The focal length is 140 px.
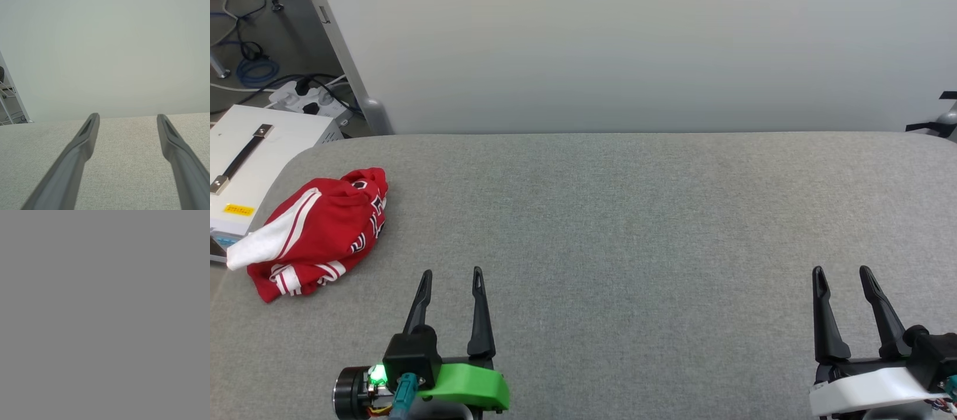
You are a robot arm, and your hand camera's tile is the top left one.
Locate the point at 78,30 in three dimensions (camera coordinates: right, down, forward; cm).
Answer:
(-11.2, -31.9, 62.0)

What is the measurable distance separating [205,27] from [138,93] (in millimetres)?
378

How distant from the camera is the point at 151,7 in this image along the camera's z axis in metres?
0.51

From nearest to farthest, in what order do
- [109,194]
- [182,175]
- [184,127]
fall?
[182,175] < [109,194] < [184,127]

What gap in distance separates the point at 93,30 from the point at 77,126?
40.3 centimetres

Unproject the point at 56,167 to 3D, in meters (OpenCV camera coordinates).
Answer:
(-0.022, 0.029, 0.069)

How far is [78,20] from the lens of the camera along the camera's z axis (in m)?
0.60

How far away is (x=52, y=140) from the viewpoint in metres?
0.43

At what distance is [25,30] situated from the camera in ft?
2.24

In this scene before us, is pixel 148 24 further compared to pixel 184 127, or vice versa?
pixel 148 24

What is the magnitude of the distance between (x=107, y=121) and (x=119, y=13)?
423mm

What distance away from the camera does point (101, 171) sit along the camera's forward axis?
28.8 centimetres

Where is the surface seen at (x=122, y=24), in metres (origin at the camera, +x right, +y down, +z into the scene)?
(0.070, -0.323, 0.566)

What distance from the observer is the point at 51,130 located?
0.49m

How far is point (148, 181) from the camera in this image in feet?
0.80

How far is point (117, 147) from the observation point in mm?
345

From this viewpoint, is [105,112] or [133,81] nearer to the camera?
[133,81]

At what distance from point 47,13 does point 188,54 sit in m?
0.62

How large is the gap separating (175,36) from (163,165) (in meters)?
0.50

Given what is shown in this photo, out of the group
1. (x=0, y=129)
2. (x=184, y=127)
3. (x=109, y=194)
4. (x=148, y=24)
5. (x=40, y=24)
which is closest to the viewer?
(x=109, y=194)

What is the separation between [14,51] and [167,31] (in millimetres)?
719

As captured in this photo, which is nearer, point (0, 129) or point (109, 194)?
point (109, 194)

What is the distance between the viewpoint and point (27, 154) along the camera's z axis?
0.39m
